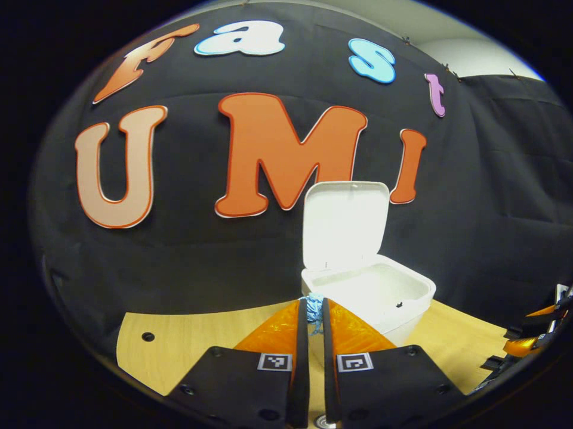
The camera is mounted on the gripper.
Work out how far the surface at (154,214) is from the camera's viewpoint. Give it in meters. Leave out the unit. 0.370
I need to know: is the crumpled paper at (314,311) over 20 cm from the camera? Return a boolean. False
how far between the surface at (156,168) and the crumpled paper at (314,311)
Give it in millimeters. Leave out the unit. 422
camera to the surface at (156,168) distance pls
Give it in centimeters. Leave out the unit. 33.7
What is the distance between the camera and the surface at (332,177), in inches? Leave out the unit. 18.1
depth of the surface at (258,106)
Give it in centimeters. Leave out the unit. 35.4
